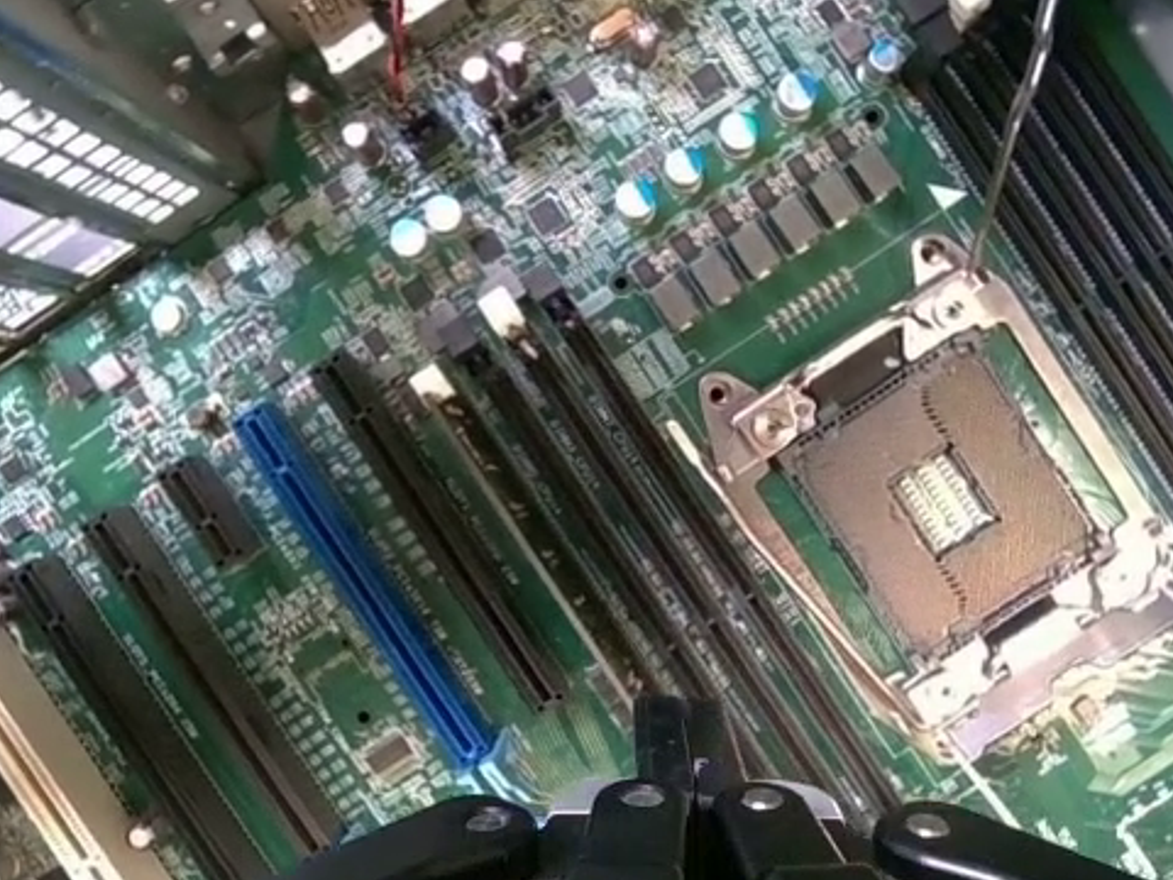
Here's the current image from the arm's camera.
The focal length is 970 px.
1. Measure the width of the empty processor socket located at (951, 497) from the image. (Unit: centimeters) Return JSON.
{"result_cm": 4.8}
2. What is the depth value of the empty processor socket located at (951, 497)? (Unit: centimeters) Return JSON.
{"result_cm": 21.3}
